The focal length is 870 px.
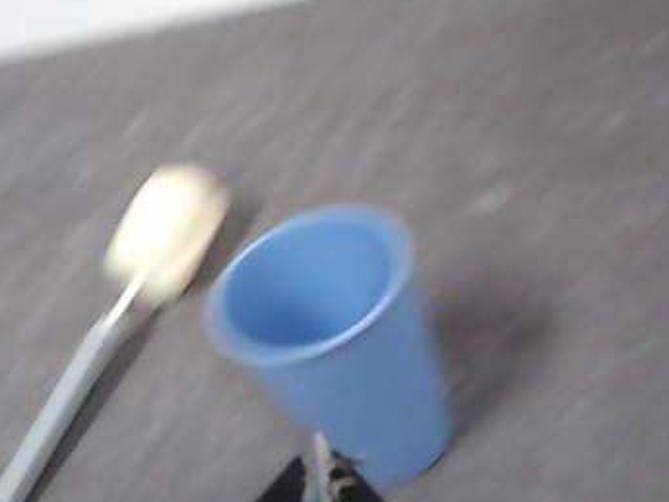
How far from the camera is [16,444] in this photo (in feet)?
1.642

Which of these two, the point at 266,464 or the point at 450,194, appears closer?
the point at 266,464

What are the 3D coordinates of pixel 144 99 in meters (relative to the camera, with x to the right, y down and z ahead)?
(-0.168, -0.134, 0.782)

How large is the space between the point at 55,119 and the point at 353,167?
14.56 inches

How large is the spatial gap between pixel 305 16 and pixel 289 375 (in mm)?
536

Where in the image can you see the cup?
(332, 334)

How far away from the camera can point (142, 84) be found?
0.810 m

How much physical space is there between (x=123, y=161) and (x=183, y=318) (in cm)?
22.4

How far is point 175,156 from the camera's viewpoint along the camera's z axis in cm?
68.4

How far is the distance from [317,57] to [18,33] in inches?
16.46

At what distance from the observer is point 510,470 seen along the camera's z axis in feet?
1.220

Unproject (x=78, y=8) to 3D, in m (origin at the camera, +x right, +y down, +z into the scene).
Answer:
(-0.264, -0.249, 0.920)

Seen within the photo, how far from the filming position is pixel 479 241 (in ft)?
1.601

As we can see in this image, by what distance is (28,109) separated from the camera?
86.7cm

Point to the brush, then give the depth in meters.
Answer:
[84, 373], 0.501 meters

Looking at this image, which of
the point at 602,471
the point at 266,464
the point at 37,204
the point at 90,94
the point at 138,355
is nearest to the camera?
the point at 602,471

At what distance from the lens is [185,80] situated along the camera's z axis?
0.783 metres

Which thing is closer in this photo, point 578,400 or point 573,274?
point 578,400

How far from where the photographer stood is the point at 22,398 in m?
0.531
